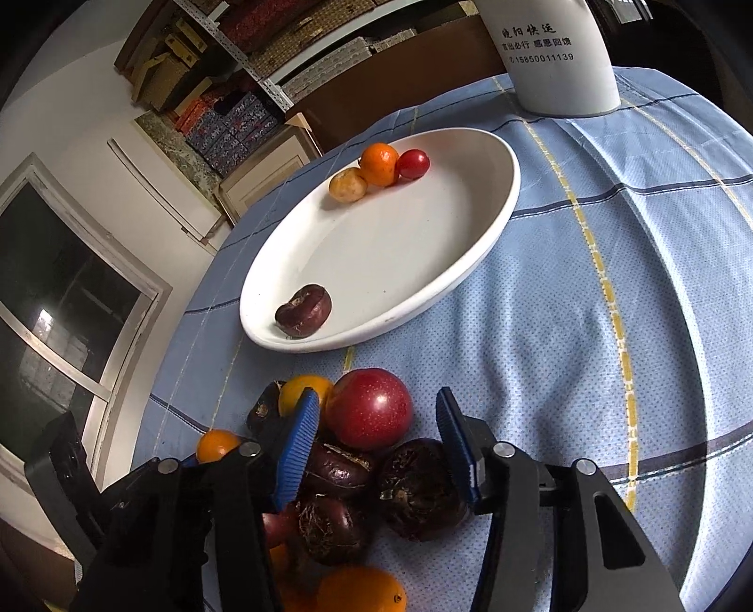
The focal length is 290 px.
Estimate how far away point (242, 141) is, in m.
1.12
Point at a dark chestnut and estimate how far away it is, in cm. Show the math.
Position in the image: (303, 310)
Edges: (283, 332), (328, 293)
Apparent size = √((328 − 283)² + (332 − 293)²) = 60 px
Physical size ≈ 4.1 cm
Distance = focal length × physical size / apparent size = 290 × 4.1 / 60 = 19.8 cm
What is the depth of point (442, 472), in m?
0.10
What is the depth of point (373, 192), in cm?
28.2
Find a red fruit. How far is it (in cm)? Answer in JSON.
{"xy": [370, 407], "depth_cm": 11.6}
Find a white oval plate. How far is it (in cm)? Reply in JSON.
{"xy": [471, 263], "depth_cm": 12.5}
